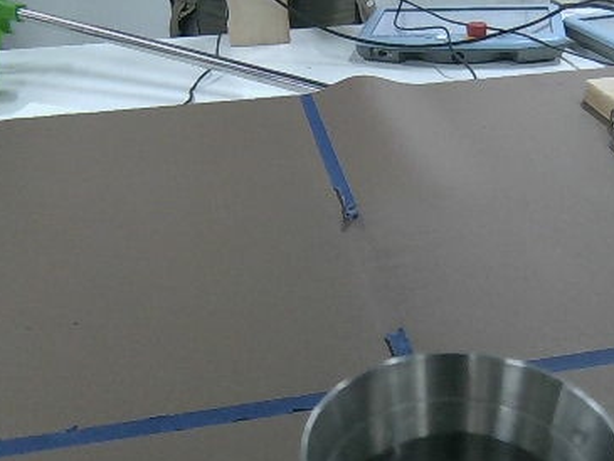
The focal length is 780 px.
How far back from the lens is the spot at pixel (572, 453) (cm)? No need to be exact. 19cm
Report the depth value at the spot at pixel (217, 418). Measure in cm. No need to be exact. 31cm
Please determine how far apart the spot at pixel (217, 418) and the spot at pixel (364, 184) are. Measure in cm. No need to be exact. 23cm
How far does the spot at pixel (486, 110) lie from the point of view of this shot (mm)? 613mm
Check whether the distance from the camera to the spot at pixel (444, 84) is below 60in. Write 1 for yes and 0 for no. 1
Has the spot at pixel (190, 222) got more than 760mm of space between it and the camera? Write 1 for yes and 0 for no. 0
